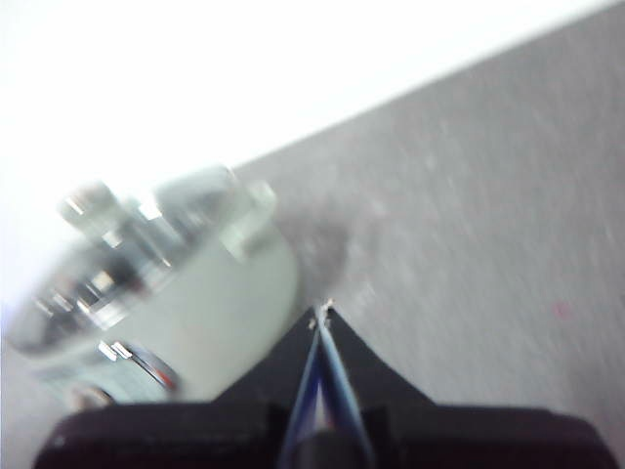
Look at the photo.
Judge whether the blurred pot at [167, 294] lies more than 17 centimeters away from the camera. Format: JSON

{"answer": true}

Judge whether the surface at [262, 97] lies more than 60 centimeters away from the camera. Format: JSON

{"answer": true}

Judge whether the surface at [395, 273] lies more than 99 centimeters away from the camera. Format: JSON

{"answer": false}

